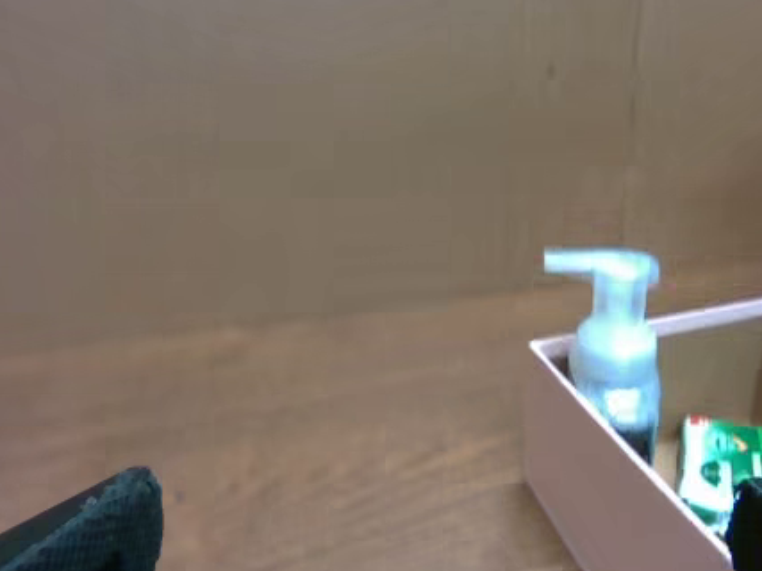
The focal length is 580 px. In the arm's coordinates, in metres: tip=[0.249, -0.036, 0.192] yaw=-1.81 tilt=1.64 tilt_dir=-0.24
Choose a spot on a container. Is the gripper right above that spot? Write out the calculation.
Container: at (591, 452)
Spot straight below the gripper: below the picture
Error right in the picture ≈ 0.067 m
Error up in the picture ≈ 0.159 m
Picture right, in the arm's axes = (cos(yaw), sin(yaw)) = (cos(-1.81), sin(-1.81)) = (-0.237, -0.972)
Picture up, in the arm's axes = (-sin(yaw), cos(yaw)) = (0.972, -0.237)
Move = error right × picture right + error up × picture up = 0.067 × (-0.237, -0.972) + 0.159 × (0.972, -0.237) = (0.139, -0.103) m
New position = tip + move = (0.249, -0.036) + (0.139, -0.103) = (0.388, -0.139) m
Distance to move = √(0.139² + (-0.103)²) = 0.173 m
Lined up (within 0.02 m)? 0.173 ≥ 0.02, so no
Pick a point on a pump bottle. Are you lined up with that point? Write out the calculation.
Pump bottle: at (612, 354)
Spot straight below the gripper: below the picture
Error right in the picture ≈ 0.080 m
Error up in the picture ≈ 0.183 m
Picture right, in the arm's axes = (cos(yaw), sin(yaw)) = (cos(-1.81), sin(-1.81)) = (-0.237, -0.972)
Picture up, in the arm's axes = (-sin(yaw), cos(yaw)) = (0.972, -0.237)
Move = error right × picture right + error up × picture up = 0.080 × (-0.237, -0.972) + 0.183 × (0.972, -0.237) = (0.159, -0.121) m
New position = tip + move = (0.249, -0.036) + (0.159, -0.121) = (0.408, -0.157) m
Distance to move = √(0.159² + (-0.121)²) = 0.200 m
Lined up (within 0.02 m)? 0.200 ≥ 0.02, so no
